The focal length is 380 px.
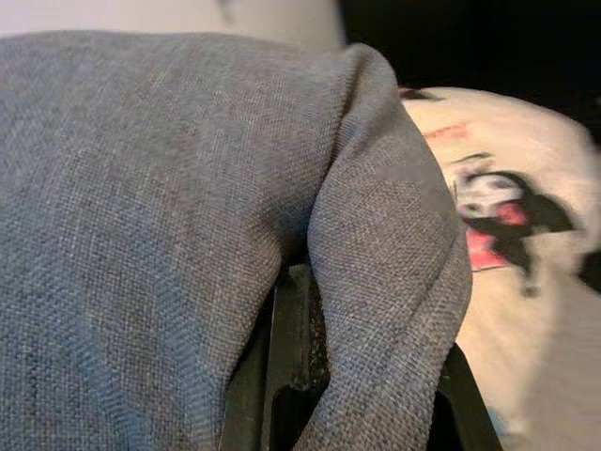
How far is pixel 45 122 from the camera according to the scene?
89 millimetres

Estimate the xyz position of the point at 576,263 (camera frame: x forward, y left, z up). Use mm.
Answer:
(438, -319, -50)

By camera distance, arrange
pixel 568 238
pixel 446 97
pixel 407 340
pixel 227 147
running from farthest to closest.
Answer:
1. pixel 446 97
2. pixel 568 238
3. pixel 227 147
4. pixel 407 340

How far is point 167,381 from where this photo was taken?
2.75 inches

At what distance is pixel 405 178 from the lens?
9.4 centimetres

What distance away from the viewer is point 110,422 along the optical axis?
7.0 cm

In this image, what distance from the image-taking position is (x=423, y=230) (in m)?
0.081

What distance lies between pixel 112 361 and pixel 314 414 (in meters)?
0.038

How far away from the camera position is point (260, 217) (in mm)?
86

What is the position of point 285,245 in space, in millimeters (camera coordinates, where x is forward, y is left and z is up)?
(90, 3, -6)

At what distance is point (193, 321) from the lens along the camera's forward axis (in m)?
0.071

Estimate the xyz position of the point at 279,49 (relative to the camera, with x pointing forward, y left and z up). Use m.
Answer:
(0.125, 0.007, 0.056)

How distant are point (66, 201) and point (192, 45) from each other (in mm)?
64

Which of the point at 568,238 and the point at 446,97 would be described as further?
the point at 446,97

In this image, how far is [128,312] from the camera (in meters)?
0.072

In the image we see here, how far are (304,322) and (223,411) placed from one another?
0.068 feet

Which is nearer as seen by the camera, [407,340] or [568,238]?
[407,340]

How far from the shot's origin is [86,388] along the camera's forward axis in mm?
71

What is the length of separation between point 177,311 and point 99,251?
19mm

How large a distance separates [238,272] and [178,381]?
23mm

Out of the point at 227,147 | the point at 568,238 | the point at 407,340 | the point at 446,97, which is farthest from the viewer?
the point at 446,97

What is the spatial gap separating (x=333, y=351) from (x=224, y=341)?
0.067ft

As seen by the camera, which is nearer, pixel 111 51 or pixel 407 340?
pixel 407 340
